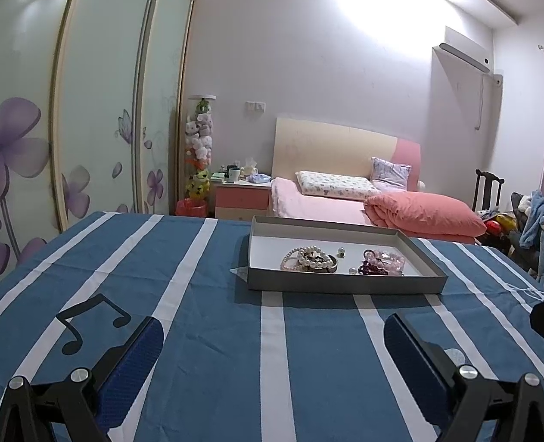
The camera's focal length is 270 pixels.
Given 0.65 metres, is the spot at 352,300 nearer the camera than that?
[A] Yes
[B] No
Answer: [A]
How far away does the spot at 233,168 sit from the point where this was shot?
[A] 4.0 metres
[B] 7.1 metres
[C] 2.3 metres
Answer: [C]
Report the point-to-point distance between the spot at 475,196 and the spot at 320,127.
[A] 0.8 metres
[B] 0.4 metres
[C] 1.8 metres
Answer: [C]
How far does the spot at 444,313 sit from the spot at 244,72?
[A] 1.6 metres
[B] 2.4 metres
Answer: [B]
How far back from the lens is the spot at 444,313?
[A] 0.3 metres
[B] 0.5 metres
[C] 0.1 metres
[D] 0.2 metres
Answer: [A]
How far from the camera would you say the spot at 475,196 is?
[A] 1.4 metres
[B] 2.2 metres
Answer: [B]
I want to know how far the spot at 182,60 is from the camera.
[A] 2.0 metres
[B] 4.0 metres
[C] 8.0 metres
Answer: [A]
